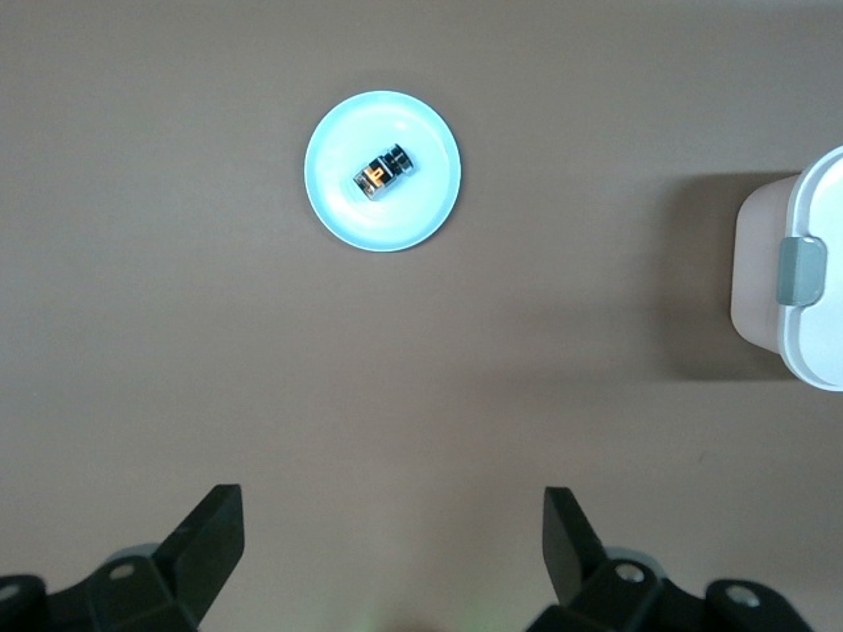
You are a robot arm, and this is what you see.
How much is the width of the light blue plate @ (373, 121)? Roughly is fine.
Approx. 19 centimeters.
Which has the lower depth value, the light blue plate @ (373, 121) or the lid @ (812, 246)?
The lid.
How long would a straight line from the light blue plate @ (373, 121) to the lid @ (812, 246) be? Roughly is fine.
Approx. 48 centimeters.
